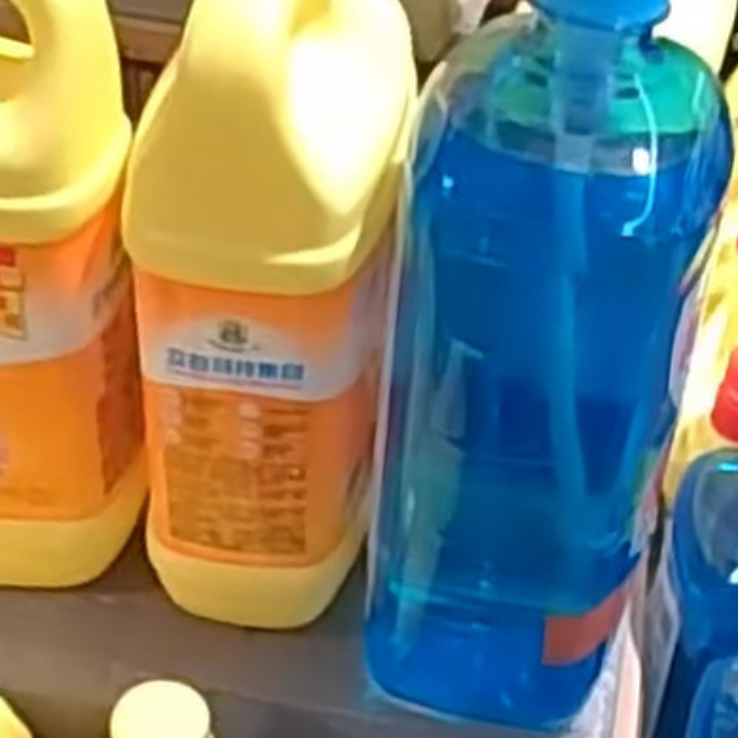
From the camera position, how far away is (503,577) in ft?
1.50

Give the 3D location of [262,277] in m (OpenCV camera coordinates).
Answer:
(-0.029, -0.024, 0.390)

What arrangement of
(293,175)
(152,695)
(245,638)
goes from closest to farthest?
(293,175), (152,695), (245,638)

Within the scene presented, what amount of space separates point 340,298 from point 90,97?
8.9 cm

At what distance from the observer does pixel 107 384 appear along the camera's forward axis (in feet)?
1.48

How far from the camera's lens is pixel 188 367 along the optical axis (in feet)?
1.36

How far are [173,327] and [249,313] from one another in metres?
0.02

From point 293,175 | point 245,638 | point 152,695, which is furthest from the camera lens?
point 245,638

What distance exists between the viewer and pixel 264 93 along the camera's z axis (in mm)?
363

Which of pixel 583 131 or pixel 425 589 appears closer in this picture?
pixel 583 131

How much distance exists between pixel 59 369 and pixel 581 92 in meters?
0.18

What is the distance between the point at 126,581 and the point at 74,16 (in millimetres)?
205

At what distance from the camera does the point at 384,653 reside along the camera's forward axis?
465mm

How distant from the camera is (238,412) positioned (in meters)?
0.42

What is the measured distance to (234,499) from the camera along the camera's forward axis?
0.44 metres

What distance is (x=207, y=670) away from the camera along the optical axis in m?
0.49

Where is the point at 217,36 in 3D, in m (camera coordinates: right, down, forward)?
(-0.037, -0.082, 0.362)

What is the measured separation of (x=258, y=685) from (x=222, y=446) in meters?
0.10

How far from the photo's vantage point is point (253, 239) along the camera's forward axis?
38.4cm

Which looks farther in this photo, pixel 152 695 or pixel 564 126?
pixel 152 695

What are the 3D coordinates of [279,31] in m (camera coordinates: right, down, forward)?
(-0.022, -0.084, 0.365)
